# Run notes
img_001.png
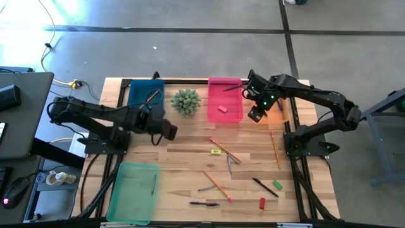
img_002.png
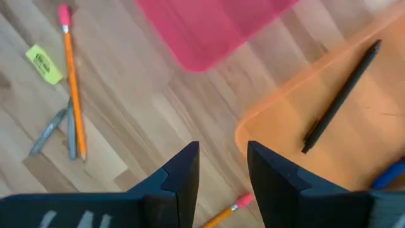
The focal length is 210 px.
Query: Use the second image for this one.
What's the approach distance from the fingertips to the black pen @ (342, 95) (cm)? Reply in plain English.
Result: Approx. 13.2 cm.
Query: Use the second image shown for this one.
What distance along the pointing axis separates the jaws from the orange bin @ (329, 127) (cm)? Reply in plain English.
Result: 13.2 cm along the approach axis.
